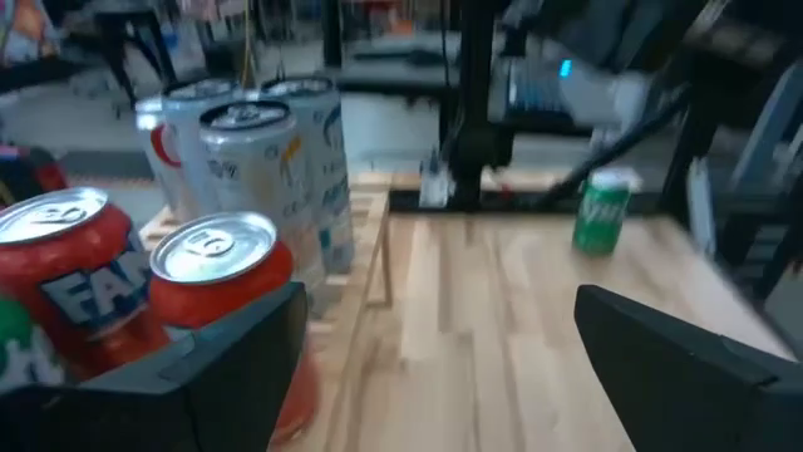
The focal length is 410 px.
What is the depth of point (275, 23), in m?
4.749
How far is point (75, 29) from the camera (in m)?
3.346
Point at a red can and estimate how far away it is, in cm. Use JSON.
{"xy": [73, 258], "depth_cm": 20.0}
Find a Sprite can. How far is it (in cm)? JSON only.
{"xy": [606, 195], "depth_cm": 56.7}
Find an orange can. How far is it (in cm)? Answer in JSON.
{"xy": [221, 263], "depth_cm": 17.3}
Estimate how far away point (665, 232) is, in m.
0.675
